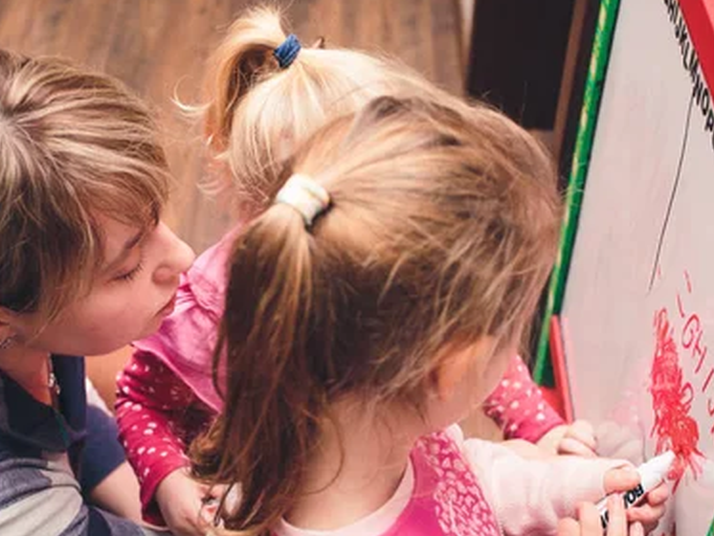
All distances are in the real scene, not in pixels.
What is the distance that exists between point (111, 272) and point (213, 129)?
0.66 ft

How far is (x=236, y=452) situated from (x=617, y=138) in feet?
1.77

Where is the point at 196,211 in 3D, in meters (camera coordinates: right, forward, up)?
(-0.30, 2.01, 0.11)

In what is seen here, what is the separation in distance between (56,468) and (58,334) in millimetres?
180

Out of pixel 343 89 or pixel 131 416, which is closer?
pixel 343 89

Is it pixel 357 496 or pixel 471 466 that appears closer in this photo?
pixel 357 496

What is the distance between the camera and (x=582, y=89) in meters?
1.34

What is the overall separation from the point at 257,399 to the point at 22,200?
10.8 inches

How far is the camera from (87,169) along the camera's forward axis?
818 mm

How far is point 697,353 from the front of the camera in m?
0.80

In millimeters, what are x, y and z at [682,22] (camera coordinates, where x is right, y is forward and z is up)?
(240, 815, 181)

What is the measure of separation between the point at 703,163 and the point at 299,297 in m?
0.34

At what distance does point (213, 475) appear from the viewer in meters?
0.75

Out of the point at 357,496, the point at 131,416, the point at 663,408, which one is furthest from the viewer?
the point at 131,416

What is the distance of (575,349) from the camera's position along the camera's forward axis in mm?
1244

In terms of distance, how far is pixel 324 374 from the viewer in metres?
0.64

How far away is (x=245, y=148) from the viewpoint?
918 millimetres

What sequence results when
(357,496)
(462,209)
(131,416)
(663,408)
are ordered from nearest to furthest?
(462,209)
(357,496)
(663,408)
(131,416)

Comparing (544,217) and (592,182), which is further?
(592,182)

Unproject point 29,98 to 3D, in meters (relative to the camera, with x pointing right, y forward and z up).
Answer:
(-0.25, 0.83, 0.13)

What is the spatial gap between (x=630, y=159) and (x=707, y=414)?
0.30 metres

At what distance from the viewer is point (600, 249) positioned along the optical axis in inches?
44.1

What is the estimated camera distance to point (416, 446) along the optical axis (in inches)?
33.0
